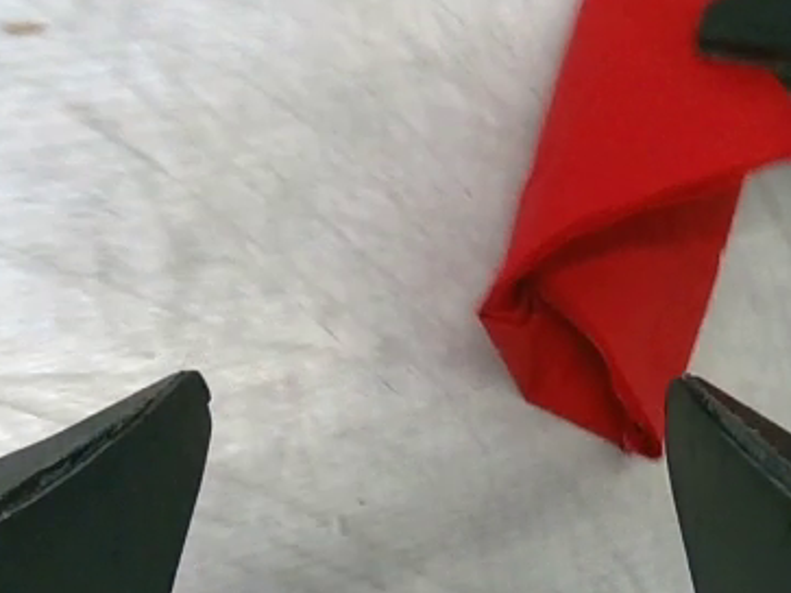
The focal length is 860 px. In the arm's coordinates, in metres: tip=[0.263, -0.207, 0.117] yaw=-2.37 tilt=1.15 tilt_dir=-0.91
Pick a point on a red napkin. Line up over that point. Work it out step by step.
Red napkin: pixel (654, 131)
Going straight down, the gripper lands at: (367, 438)
Gap right in the picture ≈ 0.063 m
Gap up in the picture ≈ 0.075 m
Picture right, in the arm's axes = (cos(yaw), sin(yaw)) = (cos(-2.37), sin(-2.37)) = (-0.717, -0.697)
Picture up, in the arm's axes = (-sin(yaw), cos(yaw)) = (0.697, -0.717)
Move = gap right * picture right + gap up * picture up = 0.063 * (-0.717, -0.697) + 0.075 * (0.697, -0.717) = (0.007, -0.098) m
Goal = tip + move = (0.263, -0.207) + (0.007, -0.098) = (0.270, -0.305) m
Distance to move = sqrt(0.007^2 + (-0.098)^2) = 0.098 m
Already lined up (within 0.02 m)? 0.098 >= 0.02, so no
